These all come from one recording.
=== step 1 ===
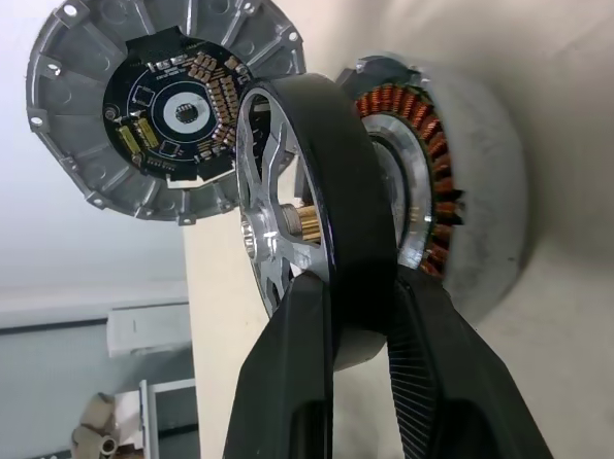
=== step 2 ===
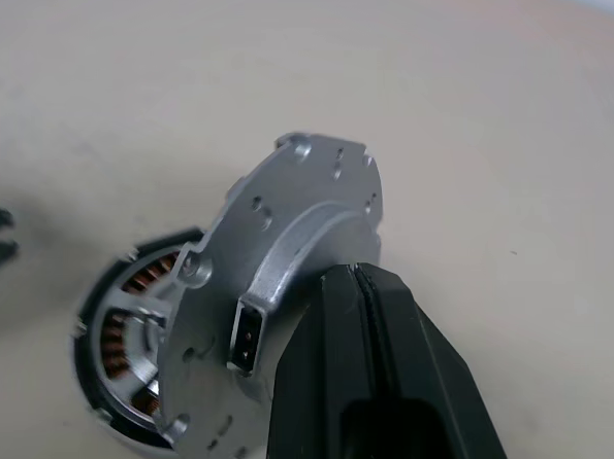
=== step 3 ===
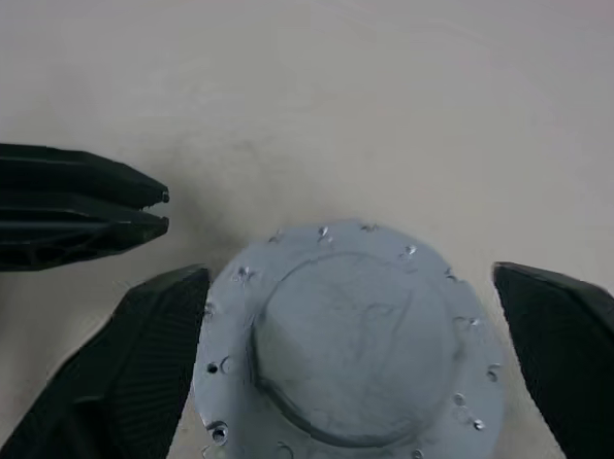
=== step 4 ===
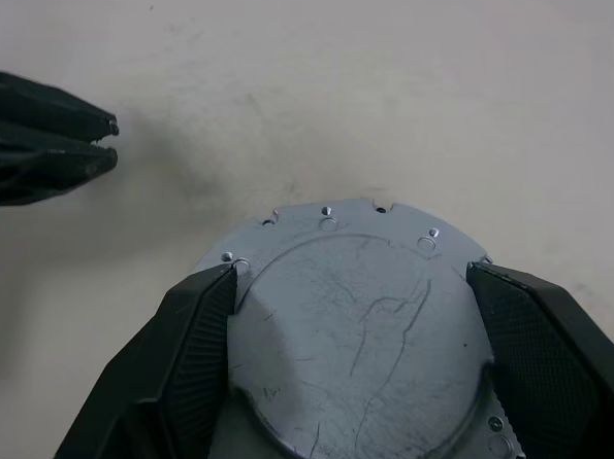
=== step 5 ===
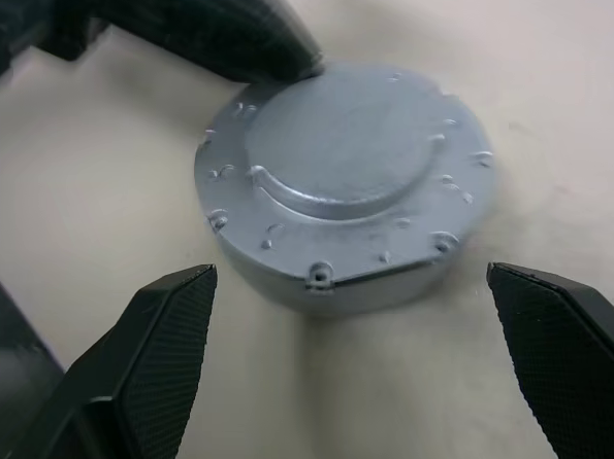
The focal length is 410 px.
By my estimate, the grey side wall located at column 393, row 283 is 111 millimeters from the camera.
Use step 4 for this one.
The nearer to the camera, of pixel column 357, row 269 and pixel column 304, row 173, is pixel column 357, row 269.
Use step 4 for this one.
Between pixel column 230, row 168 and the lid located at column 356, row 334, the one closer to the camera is the lid located at column 356, row 334.
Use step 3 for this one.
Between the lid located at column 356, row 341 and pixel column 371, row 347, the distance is 5 millimeters.
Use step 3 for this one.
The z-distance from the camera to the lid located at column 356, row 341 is 114 millimeters.
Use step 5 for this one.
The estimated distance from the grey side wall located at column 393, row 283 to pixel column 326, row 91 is 66 millimeters.
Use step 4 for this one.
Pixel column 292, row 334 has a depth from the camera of 90 millimeters.
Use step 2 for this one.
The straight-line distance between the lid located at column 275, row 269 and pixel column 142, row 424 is 86 millimeters.
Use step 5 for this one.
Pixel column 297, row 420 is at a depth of 116 millimeters.
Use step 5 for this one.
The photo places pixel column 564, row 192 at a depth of 150 millimeters.
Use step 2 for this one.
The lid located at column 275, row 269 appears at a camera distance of 88 millimeters.
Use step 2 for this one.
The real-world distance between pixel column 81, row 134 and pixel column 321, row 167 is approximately 198 millimeters.
